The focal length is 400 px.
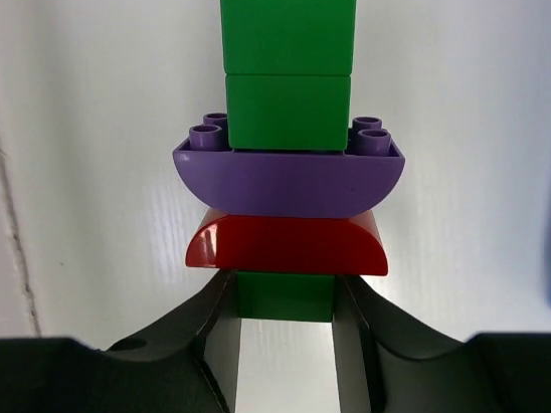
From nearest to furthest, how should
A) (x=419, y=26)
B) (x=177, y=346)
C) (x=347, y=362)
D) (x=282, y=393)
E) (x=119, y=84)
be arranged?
(x=177, y=346)
(x=347, y=362)
(x=419, y=26)
(x=119, y=84)
(x=282, y=393)

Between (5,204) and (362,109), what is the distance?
9.26 inches

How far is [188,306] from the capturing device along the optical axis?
101 millimetres

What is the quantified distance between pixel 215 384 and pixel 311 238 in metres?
0.05

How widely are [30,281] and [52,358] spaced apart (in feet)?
0.92

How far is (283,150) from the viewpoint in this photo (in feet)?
0.34

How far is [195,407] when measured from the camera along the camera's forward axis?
0.07 m

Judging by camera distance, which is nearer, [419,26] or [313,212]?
[313,212]

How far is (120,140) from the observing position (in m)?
0.25

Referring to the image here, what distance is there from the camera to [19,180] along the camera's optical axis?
10.28 inches

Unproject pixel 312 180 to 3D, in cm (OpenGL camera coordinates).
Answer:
(1.0, 0.7, -10.5)

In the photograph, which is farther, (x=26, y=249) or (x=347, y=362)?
(x=26, y=249)

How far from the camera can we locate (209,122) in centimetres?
11.8

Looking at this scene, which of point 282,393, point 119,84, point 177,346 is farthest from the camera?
point 282,393

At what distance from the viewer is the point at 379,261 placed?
11.6cm

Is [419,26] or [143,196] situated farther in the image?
[143,196]

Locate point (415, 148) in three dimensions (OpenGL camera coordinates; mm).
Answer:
(85, 35, -235)

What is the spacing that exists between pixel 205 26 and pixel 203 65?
0.02 meters

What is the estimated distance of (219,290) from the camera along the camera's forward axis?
0.371 ft

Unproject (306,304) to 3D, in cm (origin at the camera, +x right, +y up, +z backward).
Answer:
(1.0, -3.2, -12.7)

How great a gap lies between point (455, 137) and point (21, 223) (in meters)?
0.28

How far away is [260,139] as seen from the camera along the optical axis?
10.3 cm

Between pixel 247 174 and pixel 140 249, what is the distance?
0.583 feet
